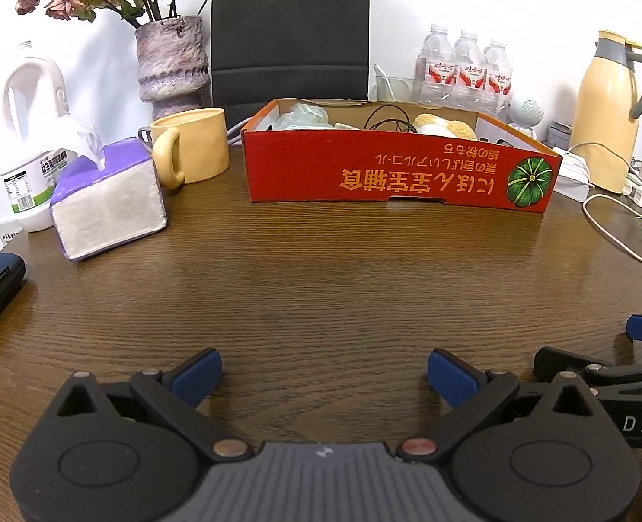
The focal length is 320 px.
How far is the surface at (176, 310) from me, looking through this camera? Answer: 18.4 cm
How far is the surface at (97, 121) away from the surface at (549, 169)? Answer: 85.1 cm
Quick one: depth of the surface at (53, 261)? Answer: 23.0 cm
How much is the distance from the surface at (399, 203) to the surface at (53, 261)? Answer: 34.1 cm
Of the surface at (356, 318) and the surface at (399, 203), which has the smaller depth? Answer: the surface at (356, 318)
Checking: how far is the surface at (549, 169) from my camera right now? Answer: 26.5 cm
how far is it the surface at (356, 318) to the surface at (176, 310) Answer: 11.0 cm
